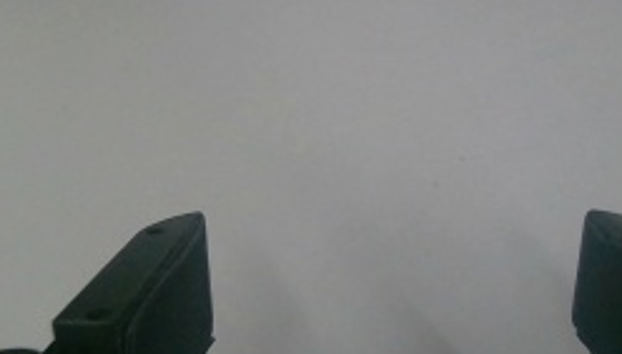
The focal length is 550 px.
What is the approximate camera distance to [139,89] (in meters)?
0.198

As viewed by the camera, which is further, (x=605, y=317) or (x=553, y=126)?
(x=553, y=126)

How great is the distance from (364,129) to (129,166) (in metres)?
0.075

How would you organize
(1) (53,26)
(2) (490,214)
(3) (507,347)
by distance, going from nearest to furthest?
(3) (507,347) → (2) (490,214) → (1) (53,26)

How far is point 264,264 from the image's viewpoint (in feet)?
0.485

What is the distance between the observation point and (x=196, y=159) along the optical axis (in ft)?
0.572

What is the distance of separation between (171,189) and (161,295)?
9.4cm

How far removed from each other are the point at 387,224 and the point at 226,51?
0.097m

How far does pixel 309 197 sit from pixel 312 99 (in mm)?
42

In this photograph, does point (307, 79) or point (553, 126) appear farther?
point (307, 79)

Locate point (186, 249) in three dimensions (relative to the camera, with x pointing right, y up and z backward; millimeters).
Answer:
(-20, -12, -87)

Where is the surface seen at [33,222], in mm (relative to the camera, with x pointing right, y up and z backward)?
(-81, -14, -164)

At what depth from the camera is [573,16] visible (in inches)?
8.08

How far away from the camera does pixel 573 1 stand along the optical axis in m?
0.211

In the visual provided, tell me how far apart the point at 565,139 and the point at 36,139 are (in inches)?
6.74

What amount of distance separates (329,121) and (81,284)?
0.088 meters

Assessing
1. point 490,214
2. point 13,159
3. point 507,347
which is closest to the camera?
point 507,347

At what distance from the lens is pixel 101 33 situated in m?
0.221

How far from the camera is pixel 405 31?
207mm

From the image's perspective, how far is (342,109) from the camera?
0.183 m

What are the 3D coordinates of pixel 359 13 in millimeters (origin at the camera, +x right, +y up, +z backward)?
(20, 64, -216)

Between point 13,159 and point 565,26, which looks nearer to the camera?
point 13,159

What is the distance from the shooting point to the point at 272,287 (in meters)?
0.143
